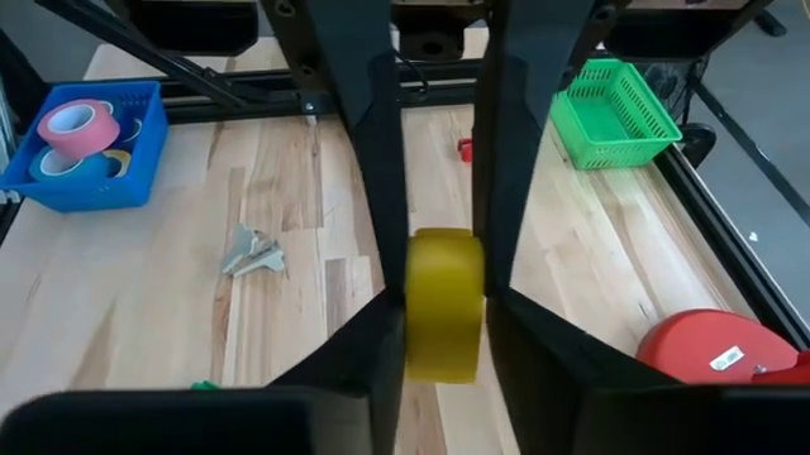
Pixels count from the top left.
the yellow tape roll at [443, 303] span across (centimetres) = 1.8
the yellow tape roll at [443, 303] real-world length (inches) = 1.6
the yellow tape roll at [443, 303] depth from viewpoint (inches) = 3.6
